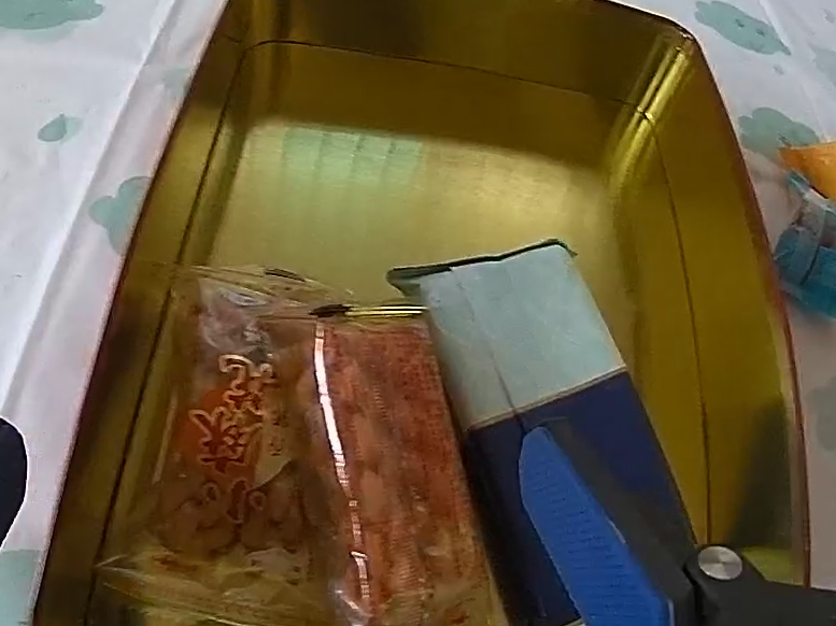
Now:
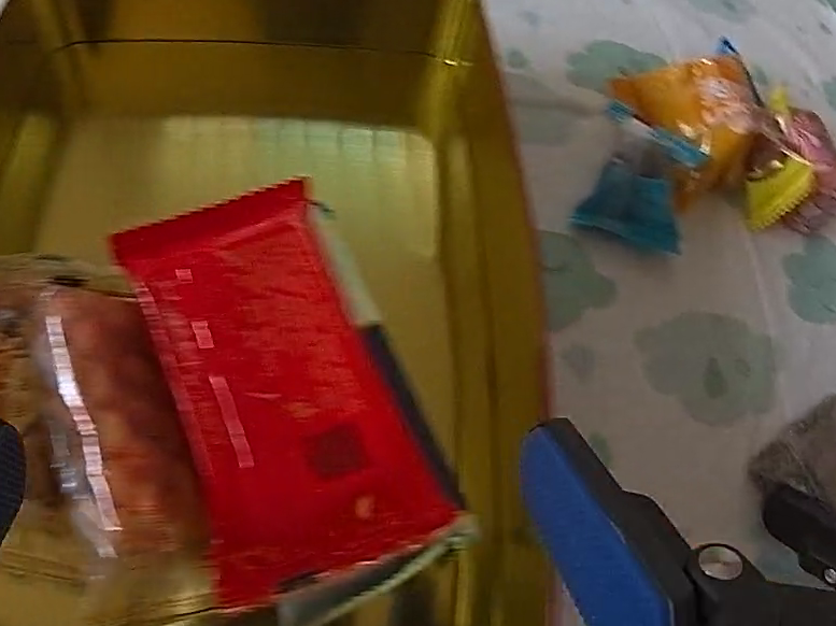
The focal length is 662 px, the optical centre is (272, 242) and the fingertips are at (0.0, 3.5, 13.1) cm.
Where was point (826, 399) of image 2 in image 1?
out of view
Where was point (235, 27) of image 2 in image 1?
[439, 48]
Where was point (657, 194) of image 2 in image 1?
[831, 263]
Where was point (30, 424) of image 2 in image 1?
[285, 466]
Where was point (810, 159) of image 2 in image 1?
out of view
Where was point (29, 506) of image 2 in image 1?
[275, 557]
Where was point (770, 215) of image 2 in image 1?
out of view
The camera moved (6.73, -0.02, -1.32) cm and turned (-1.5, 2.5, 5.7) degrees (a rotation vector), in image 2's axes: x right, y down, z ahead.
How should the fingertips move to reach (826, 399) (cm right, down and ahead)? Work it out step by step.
Match in image 1: out of view, so can't triangulate
Depth by eye: about 15.7 cm
Right of the camera: about 18.4 cm
Down from the camera: about 5.2 cm
Offset = (right, down, depth) - fingertips = (18.4, 5.2, 15.7) - (0.0, 3.5, 13.1) = (18.4, 1.7, 2.6) cm
Is that point where the fingertips would close? no
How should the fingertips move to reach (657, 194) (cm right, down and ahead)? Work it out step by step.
Match in image 1: (831, 263)
Lens distortion: too large to triangulate
Depth by eye: about 21.0 cm
Right of the camera: about 13.9 cm
Down from the camera: about -1.7 cm
Offset = (right, down, depth) - fingertips = (13.9, -1.7, 21.0) - (0.0, 3.5, 13.1) = (13.9, -5.2, 7.9) cm
Is that point where the fingertips would close? no
